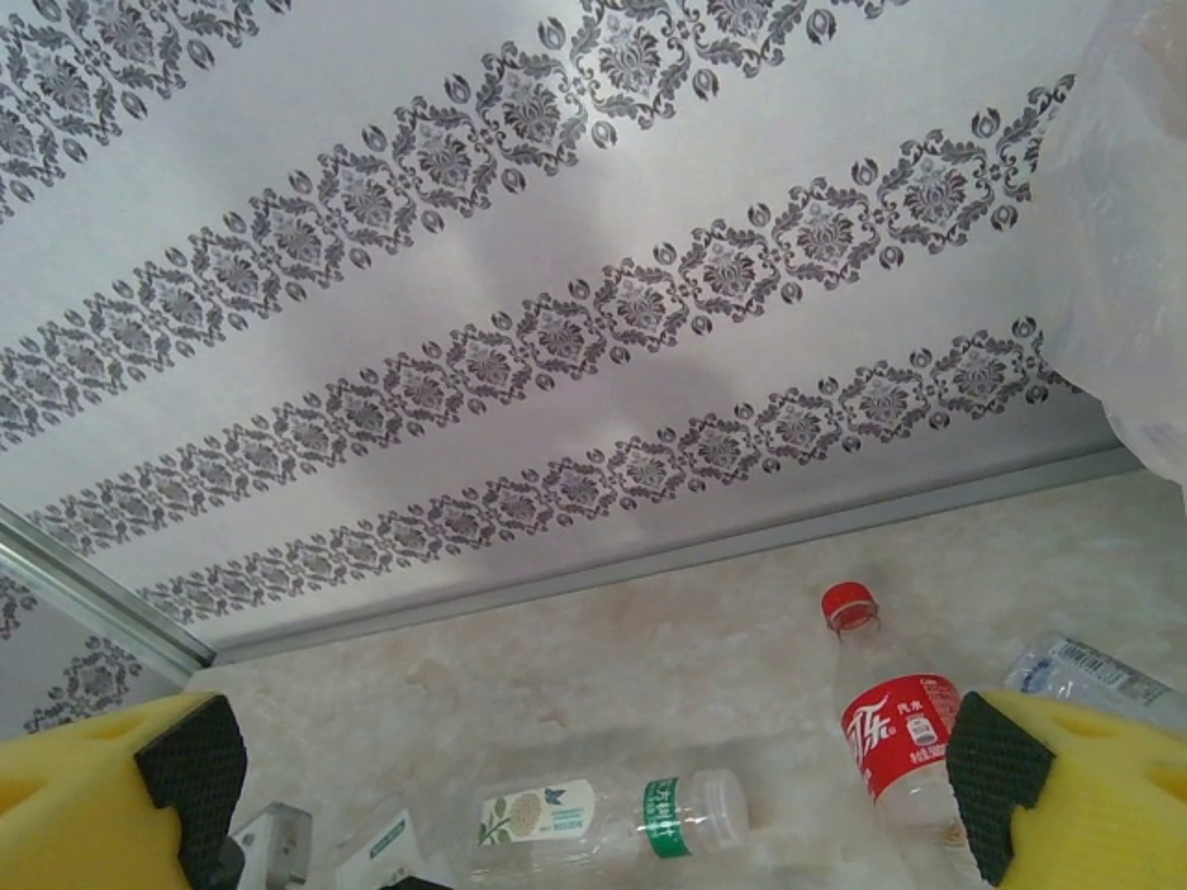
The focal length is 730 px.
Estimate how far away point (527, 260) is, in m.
0.456
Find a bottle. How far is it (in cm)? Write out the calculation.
Location: (607, 824)
Edges: (471, 845), (744, 800)
Size in pixels = √((744 − 471)² + (845 − 800)²) = 277 px
Physical size ≈ 16.1 cm
Depth = focal length × physical size ÷ size in pixels = 730 × 16.1 ÷ 277 = 42.4 cm
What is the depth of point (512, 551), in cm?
65.5
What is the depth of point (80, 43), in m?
0.399
